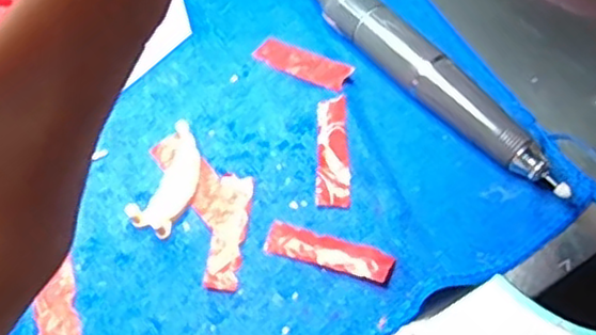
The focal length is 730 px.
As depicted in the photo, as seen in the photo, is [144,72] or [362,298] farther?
[144,72]

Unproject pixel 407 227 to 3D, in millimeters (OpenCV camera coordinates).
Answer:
(51, 28, 339)

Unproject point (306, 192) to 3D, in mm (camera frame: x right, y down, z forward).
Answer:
(4, 12, 361)

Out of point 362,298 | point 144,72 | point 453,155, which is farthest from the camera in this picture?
point 144,72

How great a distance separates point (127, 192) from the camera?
0.369 m

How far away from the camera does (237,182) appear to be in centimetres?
36.3

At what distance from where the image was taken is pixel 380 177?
0.352 m

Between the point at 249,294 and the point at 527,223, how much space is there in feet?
0.446

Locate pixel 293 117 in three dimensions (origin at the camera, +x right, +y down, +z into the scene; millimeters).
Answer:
(-2, -26, 383)

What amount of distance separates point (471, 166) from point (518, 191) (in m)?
0.026

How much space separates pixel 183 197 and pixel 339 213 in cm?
7.6

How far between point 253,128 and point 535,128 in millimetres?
145

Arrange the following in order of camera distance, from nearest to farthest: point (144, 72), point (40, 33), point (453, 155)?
1. point (40, 33)
2. point (453, 155)
3. point (144, 72)

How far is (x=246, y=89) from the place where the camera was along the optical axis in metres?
0.395

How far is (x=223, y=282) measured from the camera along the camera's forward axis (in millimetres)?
340

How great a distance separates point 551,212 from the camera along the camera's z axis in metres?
0.346

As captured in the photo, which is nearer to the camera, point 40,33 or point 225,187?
point 40,33

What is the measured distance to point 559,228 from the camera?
1.127 feet

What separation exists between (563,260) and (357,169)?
10.7cm

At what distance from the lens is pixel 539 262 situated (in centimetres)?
33.7

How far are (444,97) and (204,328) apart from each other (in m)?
0.160

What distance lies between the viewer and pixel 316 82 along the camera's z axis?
388 mm
